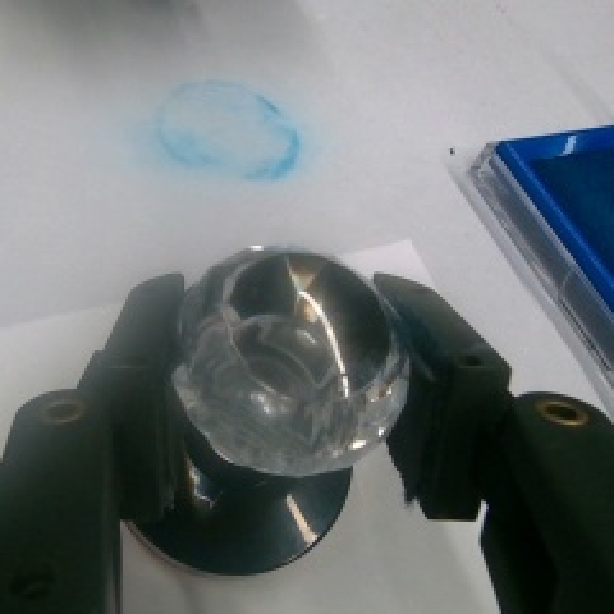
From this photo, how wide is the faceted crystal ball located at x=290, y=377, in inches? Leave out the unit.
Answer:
1.4
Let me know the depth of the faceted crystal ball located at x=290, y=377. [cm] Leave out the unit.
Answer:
8.1
